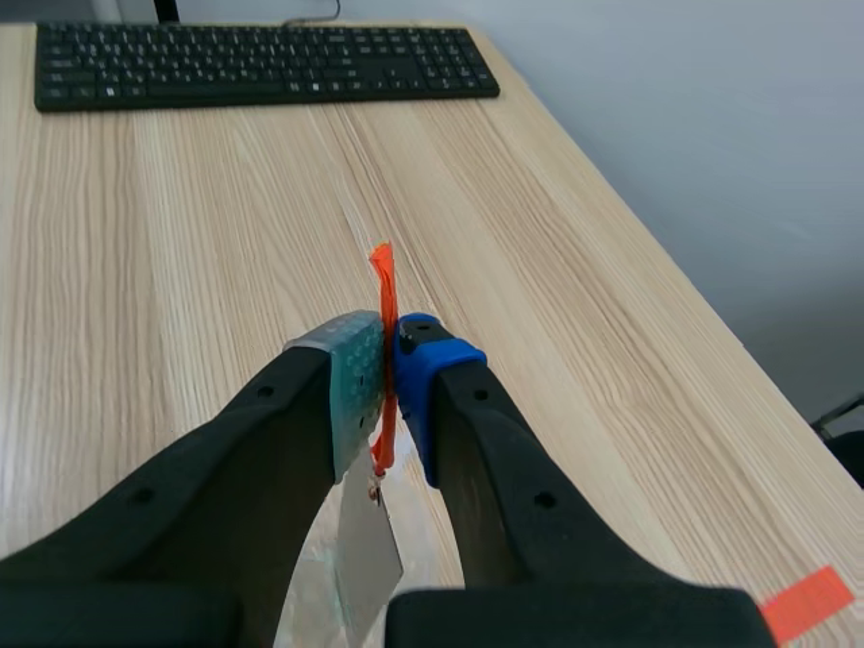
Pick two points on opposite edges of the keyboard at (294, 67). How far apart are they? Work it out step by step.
Physical size ≈ 41.7 cm
Endpoints: (35, 67), (488, 67)
Size in pixels = 488 - 35 = 453 px
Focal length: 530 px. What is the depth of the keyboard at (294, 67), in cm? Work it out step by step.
Distance from the camera = focal length · physical size / size in pixels = 530 · 41.7 / 453 = 48.8 cm
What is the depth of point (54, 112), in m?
0.428
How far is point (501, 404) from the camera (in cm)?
8.9
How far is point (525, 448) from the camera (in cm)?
7.6
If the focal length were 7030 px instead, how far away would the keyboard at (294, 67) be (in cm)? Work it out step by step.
Distance from the camera = focal length · physical size / size in pixels = 7030 · 41.7 / 453 = 647.1 cm
